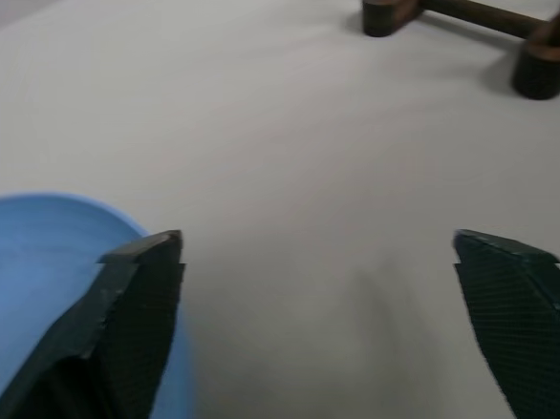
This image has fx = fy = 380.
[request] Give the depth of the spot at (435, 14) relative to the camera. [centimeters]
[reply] 22.9 centimeters.
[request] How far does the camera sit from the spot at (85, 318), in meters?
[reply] 0.061 meters.
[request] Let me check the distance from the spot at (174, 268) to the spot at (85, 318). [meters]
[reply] 0.031 meters.
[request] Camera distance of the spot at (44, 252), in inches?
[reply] 6.4 inches.
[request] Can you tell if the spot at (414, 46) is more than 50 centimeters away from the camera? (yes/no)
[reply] No.
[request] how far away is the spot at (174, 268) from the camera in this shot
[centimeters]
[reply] 9.1 centimeters.
